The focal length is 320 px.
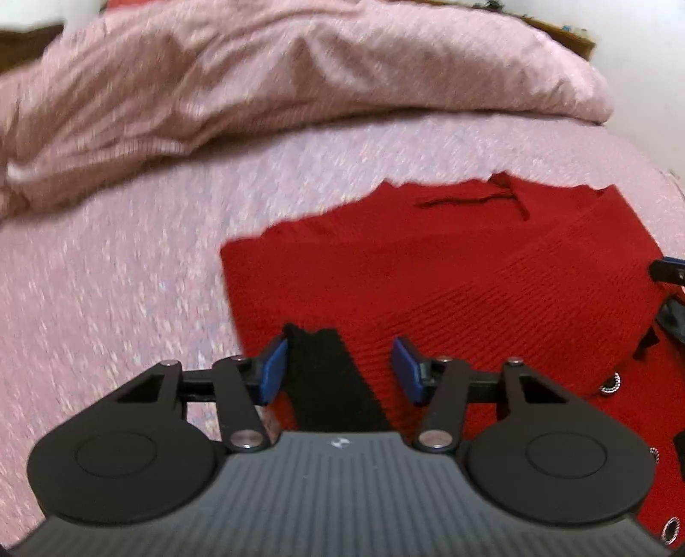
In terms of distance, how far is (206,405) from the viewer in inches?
6.27

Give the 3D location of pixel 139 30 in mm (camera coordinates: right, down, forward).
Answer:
(-268, -316, 267)

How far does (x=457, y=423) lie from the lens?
2.57 inches

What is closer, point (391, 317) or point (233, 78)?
point (391, 317)

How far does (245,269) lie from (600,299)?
0.241 meters

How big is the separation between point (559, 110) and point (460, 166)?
1.496 ft

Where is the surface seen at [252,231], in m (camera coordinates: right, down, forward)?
(-0.079, -0.034, 0.276)

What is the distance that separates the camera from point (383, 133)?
41.5cm

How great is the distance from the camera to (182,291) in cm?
22.7

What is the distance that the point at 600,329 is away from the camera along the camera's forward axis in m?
0.149

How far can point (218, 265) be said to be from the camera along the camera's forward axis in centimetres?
24.7

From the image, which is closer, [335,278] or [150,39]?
[335,278]

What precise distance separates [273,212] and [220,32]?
28.7 cm

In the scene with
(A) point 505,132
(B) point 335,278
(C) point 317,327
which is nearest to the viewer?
(C) point 317,327

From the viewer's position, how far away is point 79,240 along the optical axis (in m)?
0.273

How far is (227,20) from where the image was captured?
0.325 m

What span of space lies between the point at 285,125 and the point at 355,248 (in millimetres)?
276

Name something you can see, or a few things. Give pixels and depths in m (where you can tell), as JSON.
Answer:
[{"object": "black strip", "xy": [326, 377]}, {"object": "red knitted garment", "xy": [428, 266], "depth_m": 0.219}]
